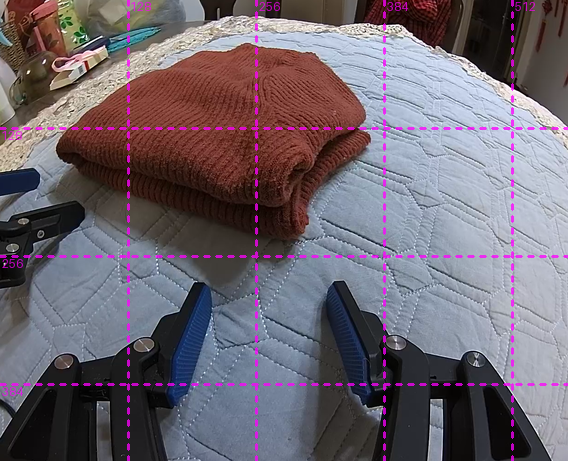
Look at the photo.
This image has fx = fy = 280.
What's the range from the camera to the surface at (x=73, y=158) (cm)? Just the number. 15.0
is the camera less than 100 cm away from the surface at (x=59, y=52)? Yep.
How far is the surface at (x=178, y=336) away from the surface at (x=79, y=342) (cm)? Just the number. 7.0
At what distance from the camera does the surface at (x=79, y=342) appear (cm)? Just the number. 10.2
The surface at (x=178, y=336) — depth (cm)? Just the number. 8.2
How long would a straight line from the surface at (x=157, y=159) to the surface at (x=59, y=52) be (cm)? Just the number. 71.9
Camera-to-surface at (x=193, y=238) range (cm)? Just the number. 14.1
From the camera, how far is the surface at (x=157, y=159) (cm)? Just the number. 12.7
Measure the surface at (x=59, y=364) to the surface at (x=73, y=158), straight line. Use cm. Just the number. 15.0
